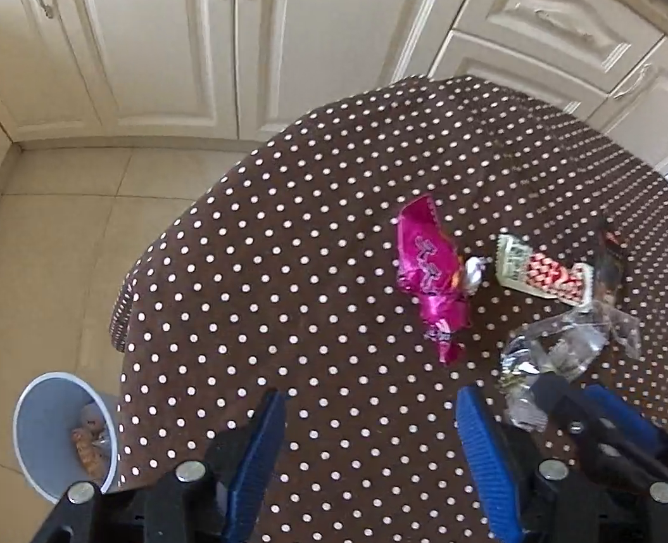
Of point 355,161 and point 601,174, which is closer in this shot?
point 355,161

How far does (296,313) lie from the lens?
0.205 metres

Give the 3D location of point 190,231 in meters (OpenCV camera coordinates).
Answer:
(-0.084, -0.024, 0.215)

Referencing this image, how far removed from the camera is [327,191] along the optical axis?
0.767ft

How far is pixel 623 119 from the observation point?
70.9 centimetres

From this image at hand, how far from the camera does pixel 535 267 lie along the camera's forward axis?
0.756ft

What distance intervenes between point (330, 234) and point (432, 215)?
0.193ft

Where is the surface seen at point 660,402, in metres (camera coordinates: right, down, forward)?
(0.257, 0.101, 0.214)

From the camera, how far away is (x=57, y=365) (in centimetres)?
79.3

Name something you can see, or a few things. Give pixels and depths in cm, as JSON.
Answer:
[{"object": "brown dotted tablecloth", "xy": [302, 265], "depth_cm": 21.5}, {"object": "pink wrapper", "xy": [429, 279], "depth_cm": 18.9}, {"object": "red-and-white wrapper", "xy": [543, 271], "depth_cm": 23.0}, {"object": "grey bin", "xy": [63, 443], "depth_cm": 64.0}]

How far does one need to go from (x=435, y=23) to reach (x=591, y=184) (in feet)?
1.695

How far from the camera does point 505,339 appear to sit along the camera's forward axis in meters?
0.216

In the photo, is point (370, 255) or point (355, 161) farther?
point (355, 161)

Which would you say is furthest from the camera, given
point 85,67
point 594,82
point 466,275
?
point 85,67

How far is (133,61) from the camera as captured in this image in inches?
28.06

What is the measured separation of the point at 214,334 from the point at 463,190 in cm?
18.3

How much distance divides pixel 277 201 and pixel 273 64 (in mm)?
667

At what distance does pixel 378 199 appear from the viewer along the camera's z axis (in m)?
0.237
